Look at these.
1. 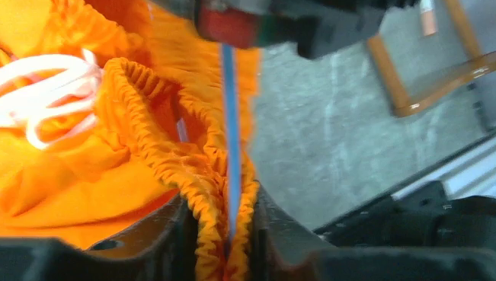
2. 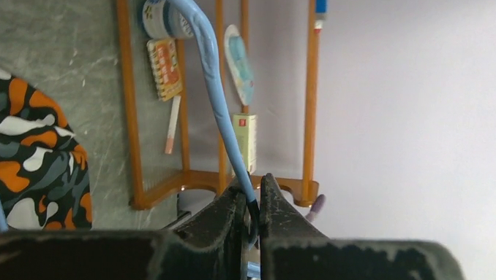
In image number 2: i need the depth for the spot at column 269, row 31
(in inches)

26.2

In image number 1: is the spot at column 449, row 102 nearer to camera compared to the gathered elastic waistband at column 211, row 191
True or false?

false

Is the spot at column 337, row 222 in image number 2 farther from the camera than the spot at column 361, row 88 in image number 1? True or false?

true

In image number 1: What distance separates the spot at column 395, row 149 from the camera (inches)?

16.2

